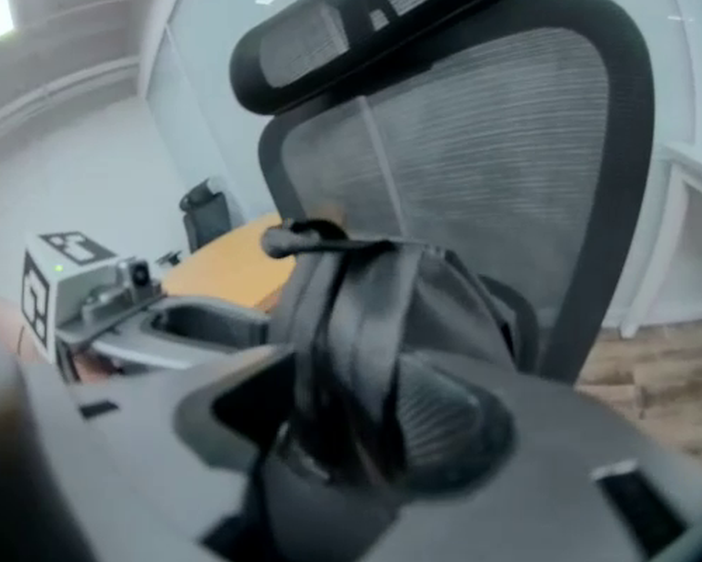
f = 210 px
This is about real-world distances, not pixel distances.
<question>how far is it the point at 198,169 to the point at 198,136</question>
<answer>approx. 31.2cm</answer>
<question>Estimate the camera's range to the point at 416,97.</question>
<answer>approx. 17.1cm</answer>
<question>i need the depth for the point at 198,169</question>
<answer>approx. 127.8cm</answer>
<question>Next: the point at 353,125 or the point at 198,136, which is closer to the camera?</question>
<answer>the point at 353,125</answer>
<question>The point at 167,191 is it farther from camera than the point at 188,110?</question>
<answer>yes</answer>
<question>Please estimate how far the point at 167,191 lies from the point at 184,211.</question>
<answer>approx. 28.8cm</answer>
